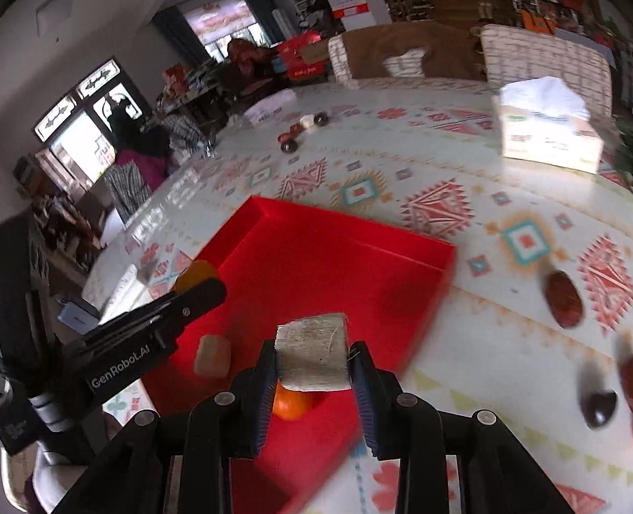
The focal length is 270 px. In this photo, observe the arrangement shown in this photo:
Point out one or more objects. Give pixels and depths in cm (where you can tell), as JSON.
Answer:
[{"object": "pale blocky chunk", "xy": [213, 354], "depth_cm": 19.8}, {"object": "boxy white tissue box", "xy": [545, 132]}, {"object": "small orange fruit", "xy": [290, 403], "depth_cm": 15.2}]

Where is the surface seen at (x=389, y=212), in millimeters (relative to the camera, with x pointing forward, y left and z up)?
(261, -73, 45)

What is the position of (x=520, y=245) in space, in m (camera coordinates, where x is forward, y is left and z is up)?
(0.184, -0.175, 0.013)

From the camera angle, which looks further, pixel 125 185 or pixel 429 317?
pixel 125 185

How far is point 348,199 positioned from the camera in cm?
29.7

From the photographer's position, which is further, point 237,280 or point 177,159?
point 177,159

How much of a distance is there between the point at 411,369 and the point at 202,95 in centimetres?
414.9

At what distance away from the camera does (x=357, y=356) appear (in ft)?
0.34

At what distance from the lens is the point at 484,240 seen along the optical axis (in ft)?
0.66

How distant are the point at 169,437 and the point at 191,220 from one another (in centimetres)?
41.7

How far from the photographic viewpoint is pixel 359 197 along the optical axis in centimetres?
29.2

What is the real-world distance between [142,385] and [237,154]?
476mm

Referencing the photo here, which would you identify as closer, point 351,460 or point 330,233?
point 351,460

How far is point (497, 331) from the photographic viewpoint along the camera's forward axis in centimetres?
15.4

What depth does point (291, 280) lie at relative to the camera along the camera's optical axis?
249 mm

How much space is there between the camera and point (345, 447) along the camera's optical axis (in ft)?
0.42

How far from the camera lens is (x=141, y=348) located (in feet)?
0.31

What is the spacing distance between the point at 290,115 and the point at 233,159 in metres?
0.17
